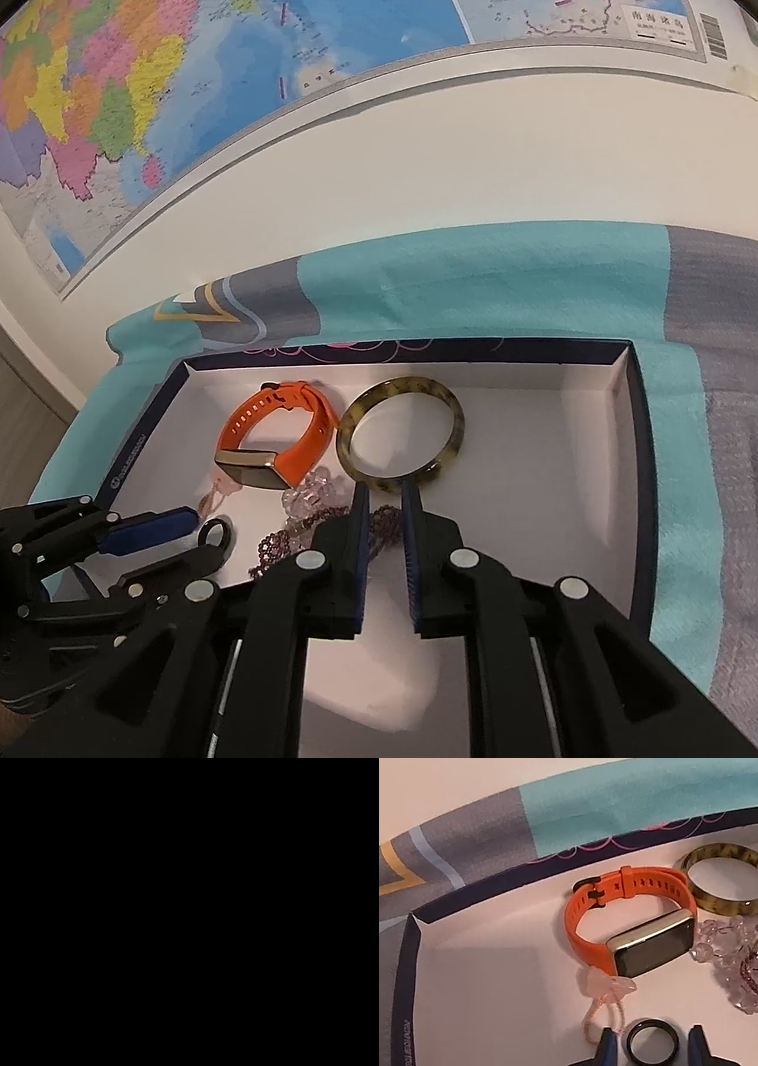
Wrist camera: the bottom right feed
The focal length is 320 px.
1. Distance from camera to the surface at 511,759 minus distance to the surface at 668,1016: what is it?
(1) 7.9 inches
(2) 4.0 inches
(3) 2.0 inches
(2) 4.0 inches
2. Which one is deeper in the image, the surface at 619,875 or the white box near 408,993?
(1) the surface at 619,875
(2) the white box near 408,993
(1) the surface at 619,875
3. Give the depth of the surface at 607,852 relative to the camera.
(1) 3.4 inches
(2) 7.4 inches
(2) 7.4 inches
4. distance the white box near 408,993 and the surface at 511,759
(1) 14.5 inches
(2) 7.0 inches
(2) 7.0 inches
5. How far off is the surface at 469,1058 from the surface at 619,875?
(1) 2.9 inches
(2) 4.9 inches
(2) 4.9 inches
6. Can you tell how far the surface at 469,1058 is from the camera?
(1) 5.4 inches
(2) 1.5 inches
(3) 2.8 inches
(4) 10.4 inches
(1) 5.4 inches
